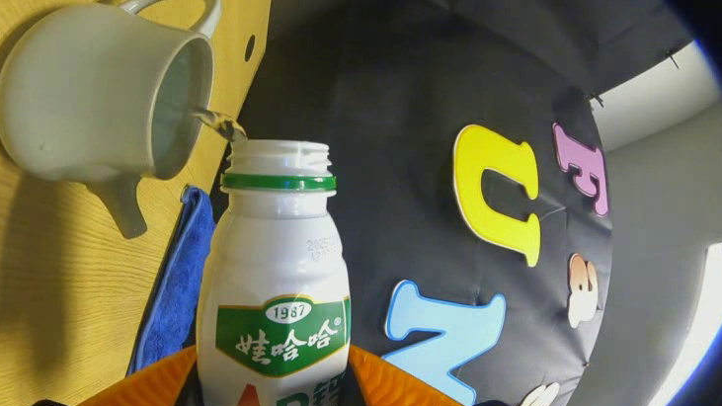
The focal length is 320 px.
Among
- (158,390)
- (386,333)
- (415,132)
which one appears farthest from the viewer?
(415,132)

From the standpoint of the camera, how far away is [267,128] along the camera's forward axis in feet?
1.76

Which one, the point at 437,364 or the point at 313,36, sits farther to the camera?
the point at 313,36

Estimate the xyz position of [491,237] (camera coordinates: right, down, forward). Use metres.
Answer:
(0.261, 0.072, 0.585)

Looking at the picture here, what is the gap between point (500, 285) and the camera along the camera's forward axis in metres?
0.56

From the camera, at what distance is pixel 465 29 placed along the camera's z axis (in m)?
0.75

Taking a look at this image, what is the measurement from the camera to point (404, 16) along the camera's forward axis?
27.40 inches

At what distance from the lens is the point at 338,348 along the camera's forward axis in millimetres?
96

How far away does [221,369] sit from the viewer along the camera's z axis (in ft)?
0.27

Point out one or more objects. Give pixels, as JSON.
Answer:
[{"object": "water bottle", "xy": [276, 294]}, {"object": "teapot", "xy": [98, 107]}, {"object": "thin water stream", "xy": [220, 123]}, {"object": "blue cloth", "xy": [179, 275]}]

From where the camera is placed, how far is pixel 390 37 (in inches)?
26.42

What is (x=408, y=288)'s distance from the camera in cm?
49.9

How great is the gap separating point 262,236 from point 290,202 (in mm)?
14

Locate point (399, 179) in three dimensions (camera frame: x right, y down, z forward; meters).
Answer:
(0.070, -0.047, 0.560)

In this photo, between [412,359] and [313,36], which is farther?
[313,36]

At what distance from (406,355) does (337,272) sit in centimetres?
46.7

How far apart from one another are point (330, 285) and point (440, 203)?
501mm

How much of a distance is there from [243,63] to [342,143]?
0.770 feet
